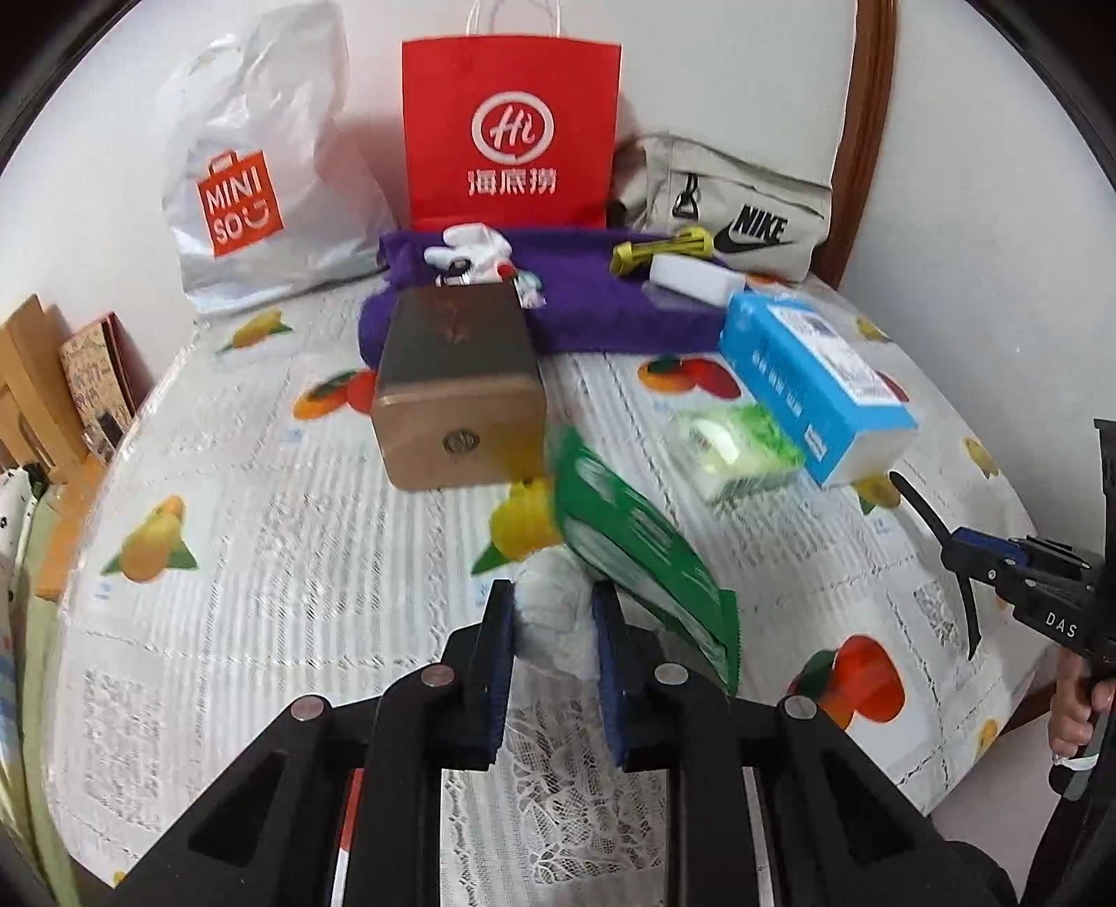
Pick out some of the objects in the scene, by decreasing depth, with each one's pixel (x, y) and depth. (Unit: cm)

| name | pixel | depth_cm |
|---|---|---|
| beige Nike bag | [760, 220] | 42.8 |
| yellow plastic object | [693, 241] | 35.5 |
| white plush toy | [475, 252] | 34.6 |
| purple cloth | [586, 308] | 28.7 |
| green and white packet | [725, 453] | 22.0 |
| blue and white box | [849, 425] | 20.4 |
| brown metal box | [460, 400] | 18.3 |
| white plush toy | [555, 628] | 11.3 |

